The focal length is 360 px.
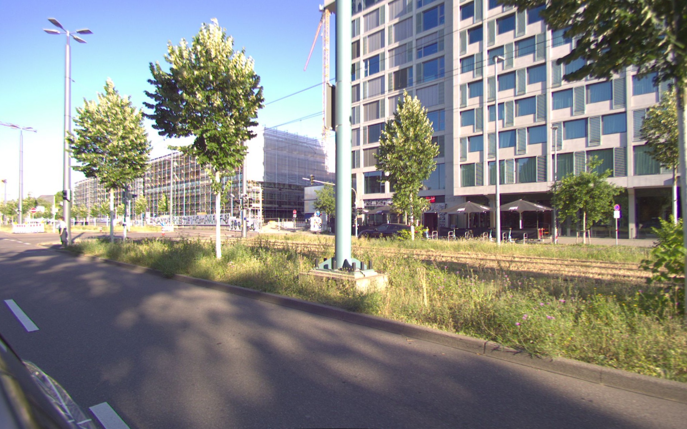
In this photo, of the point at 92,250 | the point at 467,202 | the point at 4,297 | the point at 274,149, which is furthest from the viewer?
the point at 274,149

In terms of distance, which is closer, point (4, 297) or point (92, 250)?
point (4, 297)

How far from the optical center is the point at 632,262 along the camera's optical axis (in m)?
10.9

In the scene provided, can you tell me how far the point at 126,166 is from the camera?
1671 cm

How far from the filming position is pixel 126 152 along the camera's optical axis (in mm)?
16905

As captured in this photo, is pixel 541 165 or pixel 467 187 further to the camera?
pixel 467 187

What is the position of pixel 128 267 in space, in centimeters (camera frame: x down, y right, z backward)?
(161, -639, -1090)

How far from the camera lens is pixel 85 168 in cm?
1632

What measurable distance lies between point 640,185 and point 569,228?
21.6 feet

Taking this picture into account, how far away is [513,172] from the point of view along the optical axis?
34706mm

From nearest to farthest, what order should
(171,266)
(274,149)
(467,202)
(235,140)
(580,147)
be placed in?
(171,266) → (235,140) → (580,147) → (467,202) → (274,149)

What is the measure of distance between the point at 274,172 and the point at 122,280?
72.1 meters

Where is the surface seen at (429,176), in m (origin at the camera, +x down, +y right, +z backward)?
(-1.82, 4.68, -18.36)

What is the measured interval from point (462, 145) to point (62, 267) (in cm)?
3576

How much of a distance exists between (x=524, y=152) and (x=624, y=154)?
298 inches

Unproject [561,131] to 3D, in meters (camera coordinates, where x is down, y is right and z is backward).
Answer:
(-7.20, 20.17, -32.16)

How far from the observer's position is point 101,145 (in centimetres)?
1665

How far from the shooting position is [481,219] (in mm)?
38910

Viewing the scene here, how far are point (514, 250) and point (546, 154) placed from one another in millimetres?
23688

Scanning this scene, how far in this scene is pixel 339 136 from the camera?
22.7 ft

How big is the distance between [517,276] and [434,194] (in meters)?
36.1

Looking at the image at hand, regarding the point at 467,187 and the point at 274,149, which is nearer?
the point at 467,187

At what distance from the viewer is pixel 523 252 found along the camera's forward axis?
13.8 metres
